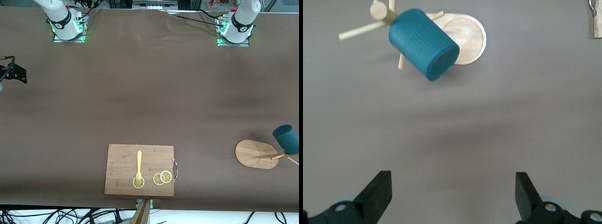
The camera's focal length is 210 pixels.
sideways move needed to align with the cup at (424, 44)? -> 6 cm left.
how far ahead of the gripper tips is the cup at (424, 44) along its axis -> 17 cm.
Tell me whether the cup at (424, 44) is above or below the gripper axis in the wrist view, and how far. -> 13 cm up.
